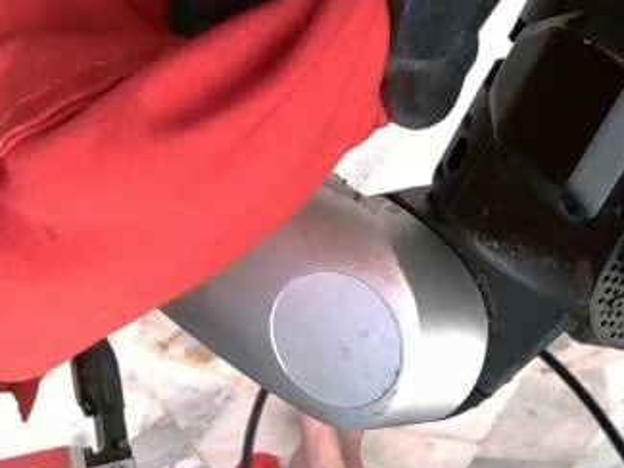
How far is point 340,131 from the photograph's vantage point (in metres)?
0.074

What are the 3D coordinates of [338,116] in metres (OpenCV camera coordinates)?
(0.002, -0.011, 0.071)

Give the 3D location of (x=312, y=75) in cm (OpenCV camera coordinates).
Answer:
(0.0, -1.4, 6.5)

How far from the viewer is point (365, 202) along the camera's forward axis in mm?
286

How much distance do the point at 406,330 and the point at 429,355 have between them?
1.4 centimetres

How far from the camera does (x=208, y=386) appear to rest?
3.984 feet

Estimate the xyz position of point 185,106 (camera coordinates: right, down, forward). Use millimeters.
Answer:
(-11, -12, 68)

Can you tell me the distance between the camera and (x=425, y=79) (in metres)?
0.075

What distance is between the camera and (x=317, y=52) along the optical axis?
2.48 inches

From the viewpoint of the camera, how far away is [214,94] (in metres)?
0.066

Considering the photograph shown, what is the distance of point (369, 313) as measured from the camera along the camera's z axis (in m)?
0.261

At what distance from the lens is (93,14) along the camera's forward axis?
0.105 metres

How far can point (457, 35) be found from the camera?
0.228 ft
